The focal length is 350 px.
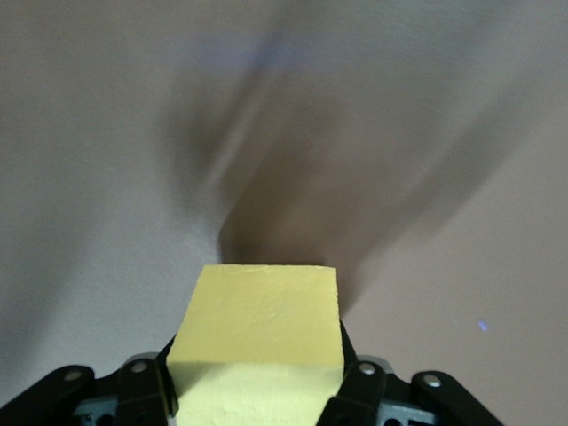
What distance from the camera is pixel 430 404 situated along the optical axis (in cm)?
9.6

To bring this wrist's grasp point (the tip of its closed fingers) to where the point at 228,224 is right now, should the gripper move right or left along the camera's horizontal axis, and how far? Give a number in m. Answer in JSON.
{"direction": "left", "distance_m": 0.018}

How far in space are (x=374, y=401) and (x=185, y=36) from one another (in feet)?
0.471

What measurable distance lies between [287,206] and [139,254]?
0.084m

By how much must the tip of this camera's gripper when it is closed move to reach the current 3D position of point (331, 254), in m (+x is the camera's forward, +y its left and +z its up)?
(0.011, -0.033, 0.043)

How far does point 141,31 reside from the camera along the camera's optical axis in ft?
0.444

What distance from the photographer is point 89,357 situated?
21.8 centimetres

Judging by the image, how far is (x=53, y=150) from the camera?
0.159m

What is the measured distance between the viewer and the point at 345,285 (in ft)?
0.600

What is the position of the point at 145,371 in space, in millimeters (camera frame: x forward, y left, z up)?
(110, 45, -50)

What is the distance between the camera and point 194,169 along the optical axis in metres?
0.159

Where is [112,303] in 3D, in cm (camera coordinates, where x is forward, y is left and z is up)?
(19.7, 10.1, -5.0)

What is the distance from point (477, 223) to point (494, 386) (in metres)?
0.118

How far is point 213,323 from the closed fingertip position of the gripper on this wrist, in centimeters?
5.0

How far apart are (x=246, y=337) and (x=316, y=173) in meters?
0.078

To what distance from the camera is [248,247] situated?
176 millimetres

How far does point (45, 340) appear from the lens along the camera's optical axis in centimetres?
21.3

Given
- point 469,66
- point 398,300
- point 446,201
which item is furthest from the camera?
point 398,300

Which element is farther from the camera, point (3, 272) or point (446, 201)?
point (3, 272)

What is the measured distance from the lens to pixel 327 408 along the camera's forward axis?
87 mm

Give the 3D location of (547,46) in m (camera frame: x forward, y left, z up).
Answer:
(0.131, -0.099, 0.065)

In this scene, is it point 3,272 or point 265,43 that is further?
point 3,272

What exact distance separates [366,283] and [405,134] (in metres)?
0.079

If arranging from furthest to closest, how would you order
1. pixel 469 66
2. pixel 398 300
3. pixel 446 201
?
pixel 398 300 > pixel 446 201 > pixel 469 66

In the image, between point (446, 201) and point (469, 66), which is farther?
point (446, 201)

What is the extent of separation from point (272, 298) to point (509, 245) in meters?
0.121

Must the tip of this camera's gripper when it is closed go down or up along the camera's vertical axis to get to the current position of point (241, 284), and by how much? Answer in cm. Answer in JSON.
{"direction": "up", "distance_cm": 3.4}
